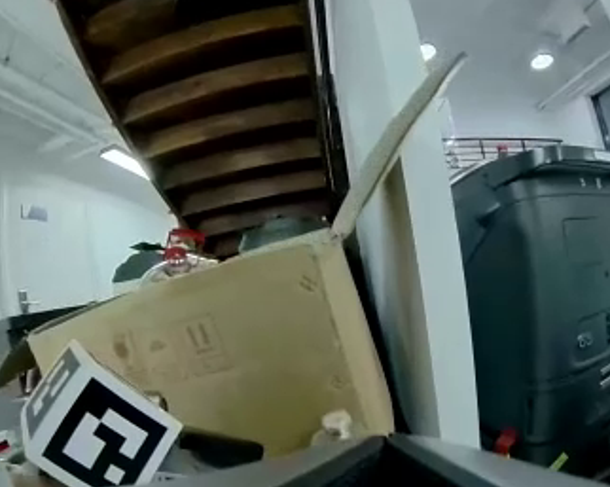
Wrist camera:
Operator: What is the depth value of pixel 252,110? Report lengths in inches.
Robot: approximately 72.0 inches
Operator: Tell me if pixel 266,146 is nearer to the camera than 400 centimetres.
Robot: yes
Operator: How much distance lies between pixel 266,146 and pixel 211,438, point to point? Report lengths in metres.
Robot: approximately 1.998 metres
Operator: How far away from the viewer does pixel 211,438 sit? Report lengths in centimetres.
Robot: approximately 23.4 centimetres
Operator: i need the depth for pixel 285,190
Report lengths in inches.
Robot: approximately 88.5 inches
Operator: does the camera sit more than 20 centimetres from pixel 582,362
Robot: yes
